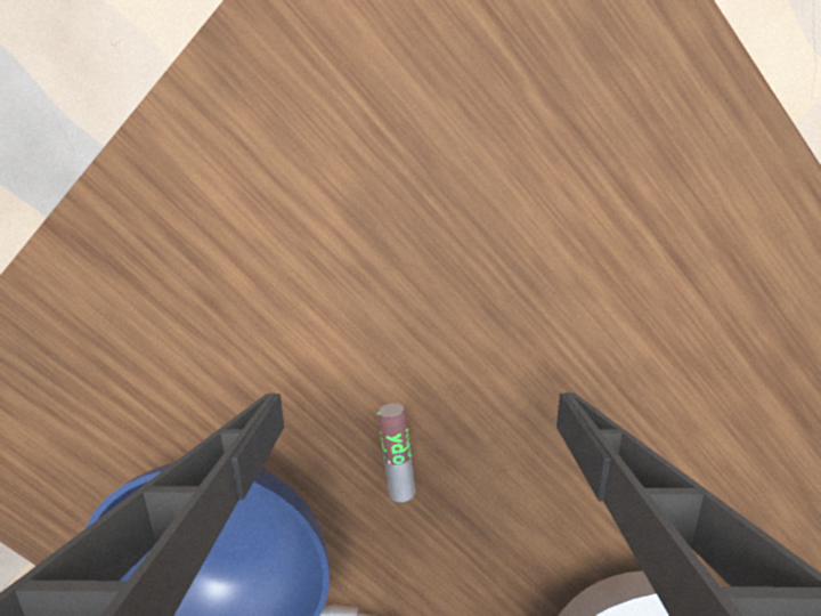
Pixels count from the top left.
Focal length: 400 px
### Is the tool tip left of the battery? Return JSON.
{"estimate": false}

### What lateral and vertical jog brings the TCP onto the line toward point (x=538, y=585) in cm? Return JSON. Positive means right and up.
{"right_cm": 7.3, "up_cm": -14.9}

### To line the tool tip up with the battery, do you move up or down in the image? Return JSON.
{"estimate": "down"}

